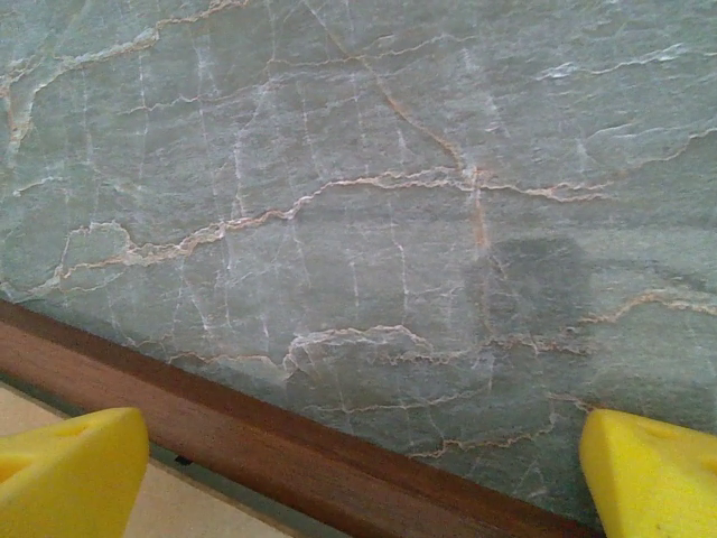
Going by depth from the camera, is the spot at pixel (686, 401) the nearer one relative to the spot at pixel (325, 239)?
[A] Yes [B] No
[A] Yes
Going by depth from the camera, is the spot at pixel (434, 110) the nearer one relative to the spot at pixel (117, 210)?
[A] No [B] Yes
[B] Yes
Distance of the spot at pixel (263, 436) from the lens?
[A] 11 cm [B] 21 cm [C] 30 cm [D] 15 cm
[A] 11 cm
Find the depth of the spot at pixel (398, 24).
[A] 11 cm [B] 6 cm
[A] 11 cm
